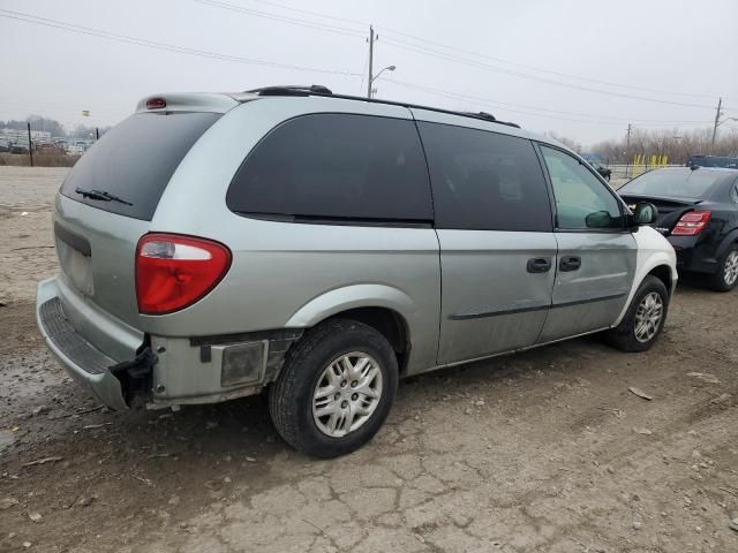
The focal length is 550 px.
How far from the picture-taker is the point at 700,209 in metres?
6.70

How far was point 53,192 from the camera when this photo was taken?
15172 millimetres

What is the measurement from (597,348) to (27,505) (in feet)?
14.1

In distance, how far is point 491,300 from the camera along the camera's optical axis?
11.1 ft

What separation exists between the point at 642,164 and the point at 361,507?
58987mm

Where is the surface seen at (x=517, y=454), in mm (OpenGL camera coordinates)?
(818, -983, -3055)

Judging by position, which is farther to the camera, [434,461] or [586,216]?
[586,216]

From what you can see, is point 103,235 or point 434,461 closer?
point 103,235

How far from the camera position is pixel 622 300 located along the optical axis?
14.4 ft

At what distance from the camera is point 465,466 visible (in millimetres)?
2914

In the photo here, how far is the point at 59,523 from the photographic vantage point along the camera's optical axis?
2330 millimetres

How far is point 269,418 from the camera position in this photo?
3297mm

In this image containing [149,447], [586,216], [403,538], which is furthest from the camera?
[586,216]

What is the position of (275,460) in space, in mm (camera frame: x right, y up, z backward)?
(-490, -959, -2885)

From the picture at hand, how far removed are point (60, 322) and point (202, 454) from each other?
1059 millimetres

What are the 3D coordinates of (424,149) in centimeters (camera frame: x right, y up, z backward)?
(32, 72, -314)

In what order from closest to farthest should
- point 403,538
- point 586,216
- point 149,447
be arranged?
1. point 403,538
2. point 149,447
3. point 586,216

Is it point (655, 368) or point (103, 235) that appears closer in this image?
point (103, 235)

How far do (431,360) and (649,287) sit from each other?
2435mm

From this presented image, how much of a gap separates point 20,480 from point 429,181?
2534 millimetres

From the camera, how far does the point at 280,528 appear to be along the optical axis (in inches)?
93.4

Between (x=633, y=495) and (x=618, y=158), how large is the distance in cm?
8164

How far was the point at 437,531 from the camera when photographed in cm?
240
